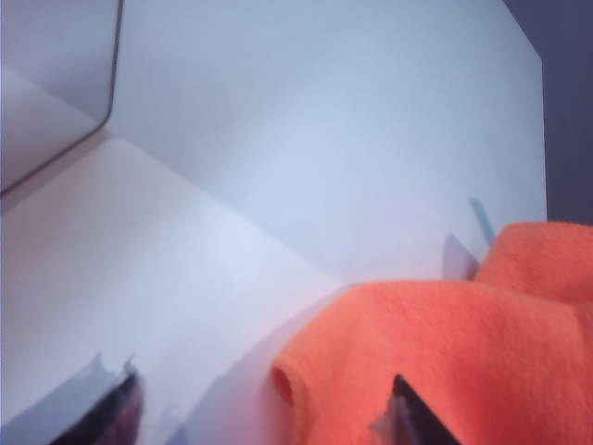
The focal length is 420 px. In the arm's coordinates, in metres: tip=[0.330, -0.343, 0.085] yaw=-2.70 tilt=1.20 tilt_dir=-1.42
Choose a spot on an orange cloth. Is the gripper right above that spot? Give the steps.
Orange cloth: at (495, 348)
Going straight down, the gripper lands at: (179, 419)
Offset right in the image ~ 0.112 m
Offset up in the image ~ 0.034 m
Image right, in the arm's axes = (cos(yaw), sin(yaw)) = (cos(-2.70), sin(-2.70)) = (-0.904, -0.427)
Image up, in the arm's axes = (-sin(yaw), cos(yaw)) = (0.427, -0.904)
Move = offset right * image right + offset up * image up = 0.112 * (-0.904, -0.427) + 0.034 * (0.427, -0.904) = (-0.087, -0.079) m
Target = tip + move = (0.330, -0.343) + (-0.087, -0.079) = (0.243, -0.422) m
Length of the move = sqrt((-0.087)**2 + (-0.079)**2) = 0.118 m
Lined up (within 0.02 m)? 0.118 >= 0.02, so no
